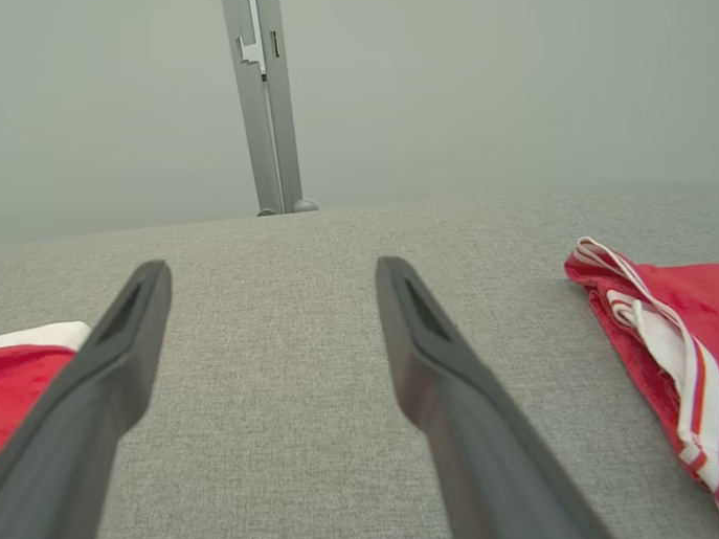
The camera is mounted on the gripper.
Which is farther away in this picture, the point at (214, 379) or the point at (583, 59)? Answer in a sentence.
Ranking the point at (214, 379) and the point at (583, 59) by depth, the farther comes out as the point at (583, 59).
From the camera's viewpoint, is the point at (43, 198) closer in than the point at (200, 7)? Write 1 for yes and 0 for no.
0
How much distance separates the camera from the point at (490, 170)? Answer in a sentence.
Measured from the camera, the point at (490, 170) is 667 mm away.
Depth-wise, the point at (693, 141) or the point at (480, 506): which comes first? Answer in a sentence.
Depth-wise, of the point at (693, 141) and the point at (480, 506), the nearer is the point at (480, 506).
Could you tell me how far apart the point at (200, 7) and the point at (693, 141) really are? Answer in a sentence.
distance from the point at (200, 7) to the point at (693, 141) is roughly 590 mm
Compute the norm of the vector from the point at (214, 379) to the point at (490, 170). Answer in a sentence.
The direct distance between the point at (214, 379) and the point at (490, 170) works out to 478 mm.
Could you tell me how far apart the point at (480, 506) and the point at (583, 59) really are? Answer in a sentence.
Between the point at (480, 506) and the point at (583, 59), the distance is 633 mm.
